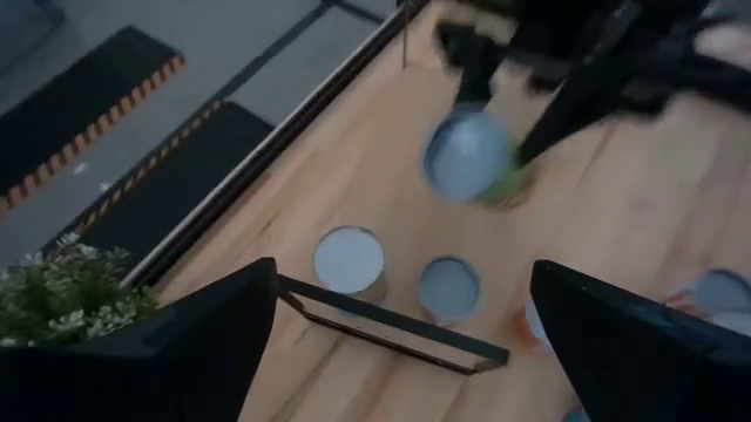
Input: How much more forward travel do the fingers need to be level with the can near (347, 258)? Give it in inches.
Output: Roughly 8.6 inches ahead of the tips.
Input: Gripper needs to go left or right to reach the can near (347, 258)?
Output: Left, as far as I can tell.
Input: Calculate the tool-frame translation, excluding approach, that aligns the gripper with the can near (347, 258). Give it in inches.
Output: The gripper should go 1.5 inches to the left and 4.0 inches down.
